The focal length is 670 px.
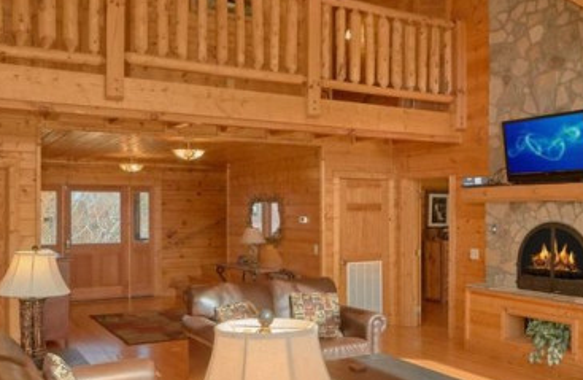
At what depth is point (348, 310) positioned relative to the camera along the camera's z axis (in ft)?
18.6

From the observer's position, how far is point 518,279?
6541mm

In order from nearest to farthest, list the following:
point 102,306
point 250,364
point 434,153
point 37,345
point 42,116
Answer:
point 250,364
point 37,345
point 42,116
point 434,153
point 102,306

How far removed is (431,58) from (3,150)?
4309 millimetres

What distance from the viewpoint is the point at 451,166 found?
24.8ft

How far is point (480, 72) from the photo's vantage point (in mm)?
7169

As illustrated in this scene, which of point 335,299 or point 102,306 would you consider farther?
point 102,306

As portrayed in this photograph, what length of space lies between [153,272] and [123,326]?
3.16 meters

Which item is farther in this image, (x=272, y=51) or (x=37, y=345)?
(x=272, y=51)

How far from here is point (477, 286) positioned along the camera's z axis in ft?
21.9

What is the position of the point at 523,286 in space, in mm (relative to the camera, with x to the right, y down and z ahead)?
(2315, 970, 6444)

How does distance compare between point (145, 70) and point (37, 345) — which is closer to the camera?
point (37, 345)

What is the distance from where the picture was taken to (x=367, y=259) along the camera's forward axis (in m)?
8.09

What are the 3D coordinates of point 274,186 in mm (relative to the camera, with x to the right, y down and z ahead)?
(-230, -25, 9410)

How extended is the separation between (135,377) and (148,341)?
4.28 meters

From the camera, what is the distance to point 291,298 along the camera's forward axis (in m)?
5.61

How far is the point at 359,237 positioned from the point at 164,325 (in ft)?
9.29

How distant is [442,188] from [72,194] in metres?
6.18

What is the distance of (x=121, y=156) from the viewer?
35.8 ft

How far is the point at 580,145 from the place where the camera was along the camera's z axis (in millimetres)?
5801

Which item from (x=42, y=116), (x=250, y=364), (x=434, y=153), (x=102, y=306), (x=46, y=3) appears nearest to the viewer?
(x=250, y=364)

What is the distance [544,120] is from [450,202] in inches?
69.5

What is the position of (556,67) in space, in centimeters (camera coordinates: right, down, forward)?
(254, -116, 631)
